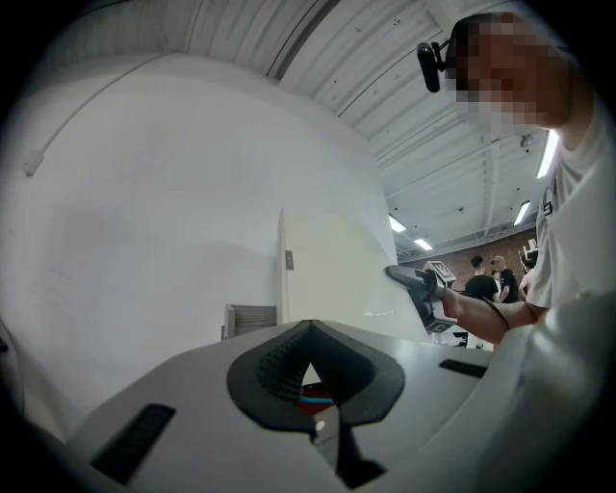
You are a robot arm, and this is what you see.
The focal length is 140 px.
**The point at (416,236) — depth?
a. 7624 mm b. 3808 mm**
b

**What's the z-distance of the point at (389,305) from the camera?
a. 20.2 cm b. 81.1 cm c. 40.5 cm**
a

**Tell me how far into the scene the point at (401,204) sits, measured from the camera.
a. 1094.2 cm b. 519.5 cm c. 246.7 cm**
c

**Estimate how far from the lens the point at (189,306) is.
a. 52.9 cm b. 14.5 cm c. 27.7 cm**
c

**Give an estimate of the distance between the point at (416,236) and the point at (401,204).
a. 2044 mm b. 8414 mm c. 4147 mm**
a

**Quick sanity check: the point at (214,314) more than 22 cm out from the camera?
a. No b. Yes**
b

